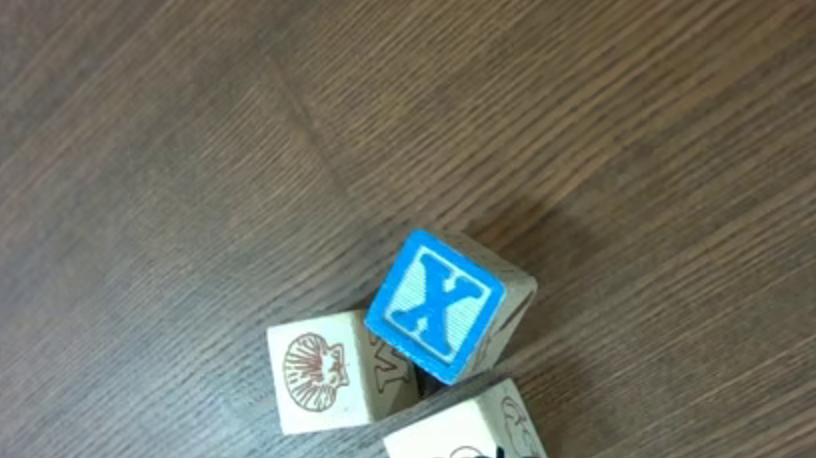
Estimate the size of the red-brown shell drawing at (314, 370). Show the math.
True size ≈ 2.1 cm
Opposite edges: (309, 332), (321, 410)
Apparent size = √((321 - 309)² + (410 - 332)²) = 79 px
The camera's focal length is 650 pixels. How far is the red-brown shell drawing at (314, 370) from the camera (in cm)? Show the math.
Distance = focal length × true size / apparent size = 650 × 2.1 / 79 = 17.3 cm
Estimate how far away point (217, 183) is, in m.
0.221
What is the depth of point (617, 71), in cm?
17.9
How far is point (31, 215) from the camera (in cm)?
24.9
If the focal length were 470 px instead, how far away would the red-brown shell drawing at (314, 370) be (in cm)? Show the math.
Distance = focal length × true size / apparent size = 470 × 2.1 / 79 = 12.5 cm
